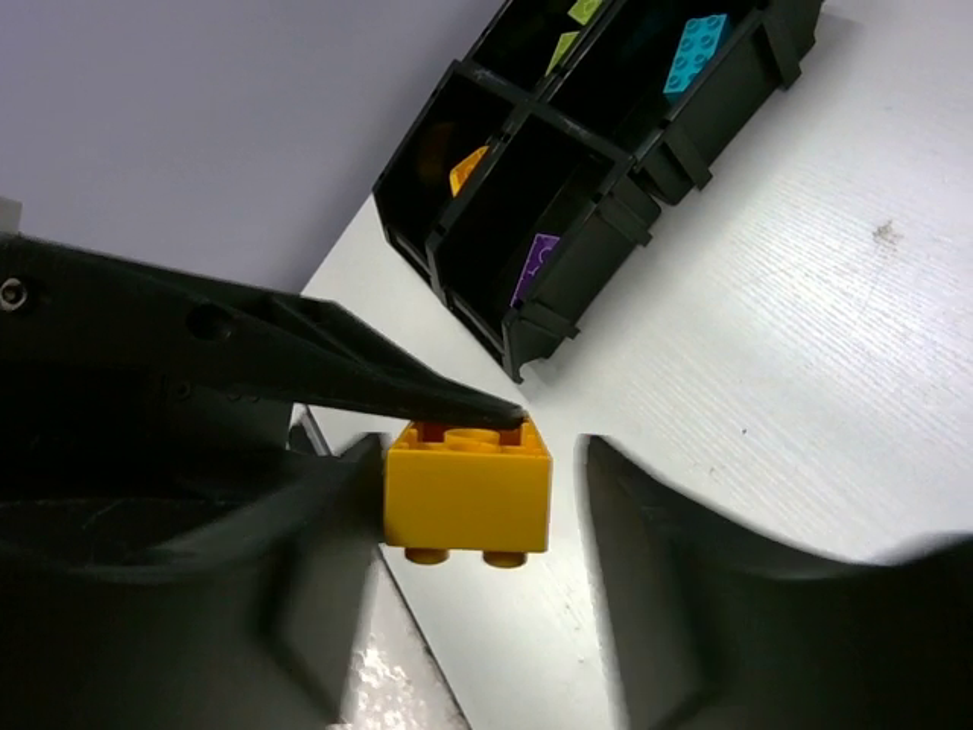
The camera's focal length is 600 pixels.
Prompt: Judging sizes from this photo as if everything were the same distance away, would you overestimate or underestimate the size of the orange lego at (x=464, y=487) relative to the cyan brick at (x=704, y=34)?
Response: Overestimate.

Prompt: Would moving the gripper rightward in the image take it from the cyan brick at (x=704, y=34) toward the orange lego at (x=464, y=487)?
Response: No.

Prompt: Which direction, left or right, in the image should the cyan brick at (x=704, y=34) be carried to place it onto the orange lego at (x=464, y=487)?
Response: Left.

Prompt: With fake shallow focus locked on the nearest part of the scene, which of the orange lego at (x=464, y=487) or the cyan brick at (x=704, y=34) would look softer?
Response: The cyan brick.

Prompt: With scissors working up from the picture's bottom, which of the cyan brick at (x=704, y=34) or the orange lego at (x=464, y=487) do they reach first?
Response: The orange lego.

